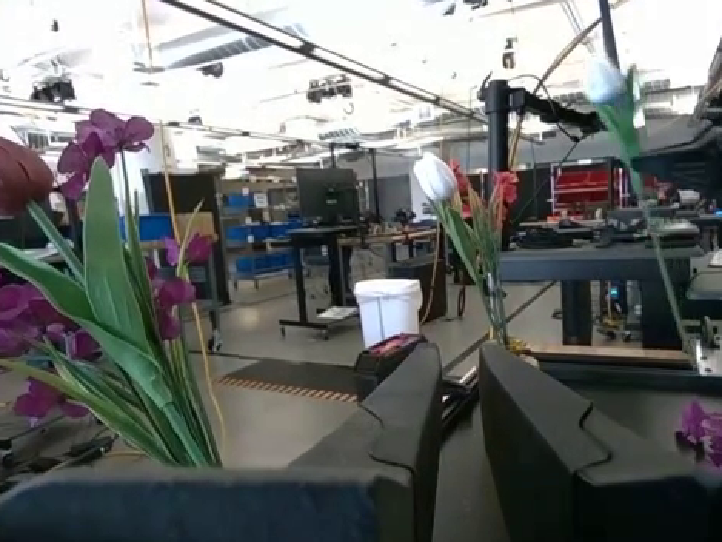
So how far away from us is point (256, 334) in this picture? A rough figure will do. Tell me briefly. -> That's 4.6 m.
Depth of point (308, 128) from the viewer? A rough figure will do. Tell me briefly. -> It's 5.6 m away.
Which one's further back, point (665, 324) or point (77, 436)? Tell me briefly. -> point (77, 436)
